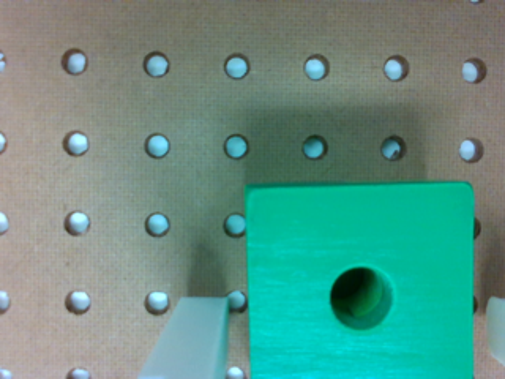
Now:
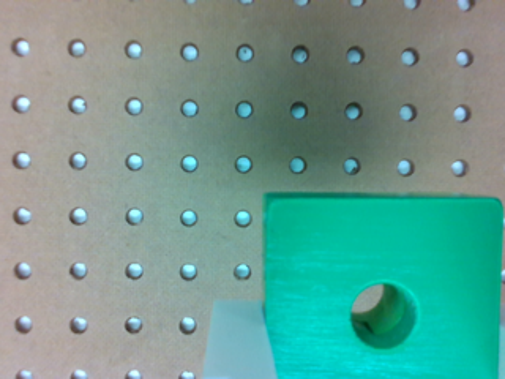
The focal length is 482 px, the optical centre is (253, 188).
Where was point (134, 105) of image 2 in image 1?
[76, 59]
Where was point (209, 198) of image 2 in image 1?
[186, 195]
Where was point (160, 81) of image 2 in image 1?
[112, 23]
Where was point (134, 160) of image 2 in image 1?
[77, 140]
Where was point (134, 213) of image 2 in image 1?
[78, 219]
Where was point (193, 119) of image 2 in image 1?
[162, 80]
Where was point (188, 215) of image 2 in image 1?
[157, 221]
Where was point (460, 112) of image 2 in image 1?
out of view
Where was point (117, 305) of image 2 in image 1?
[54, 351]
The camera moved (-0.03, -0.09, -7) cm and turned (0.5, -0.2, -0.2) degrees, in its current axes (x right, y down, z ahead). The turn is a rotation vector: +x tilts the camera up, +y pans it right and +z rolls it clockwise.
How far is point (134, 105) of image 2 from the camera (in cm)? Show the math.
In image 1: (76, 59)
Lens distortion: small
Corrected for the turn = (76, 59) rotated by (-0.5, 0.2, 0.2) degrees = (79, 63)
Parallax in x = 79 - 134 = -55 px
Pixels from centre = 79 - 253 = -174 px
Depth = (focal length · move right - pixels from centre · move ahead) / parallax = (482 · (-0.03) - (-174) · (-7)) / (-55) = (-14.46 - 1218) / (-55) = -1232.46 / (-55) = 22.4 cm
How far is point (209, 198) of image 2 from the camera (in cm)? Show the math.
In image 1: (186, 195)
Lens distortion: small
Corrected for the turn = (186, 195) rotated by (-0.5, 0.2, 0.2) degrees = (188, 199)
Parallax in x = 188 - 209 = -21 px
Pixels from centre = 188 - 253 = -65 px
Depth = (focal length · move right - pixels from centre · move ahead) / parallax = (482 · (-0.03) - (-65) · (-7)) / (-21) = (-14.46 - 455) / (-21) = -469.46 / (-21) = 22.4 cm
